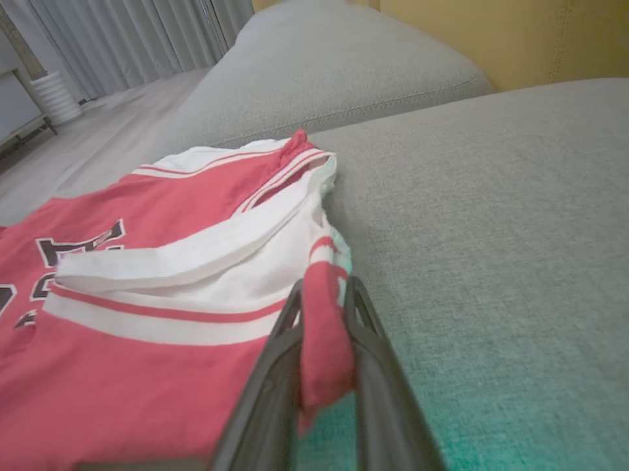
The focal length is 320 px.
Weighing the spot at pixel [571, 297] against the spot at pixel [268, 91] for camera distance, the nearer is the spot at pixel [571, 297].
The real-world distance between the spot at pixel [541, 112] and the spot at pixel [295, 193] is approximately 21 centimeters.
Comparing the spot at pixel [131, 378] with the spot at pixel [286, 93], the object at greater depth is the spot at pixel [286, 93].
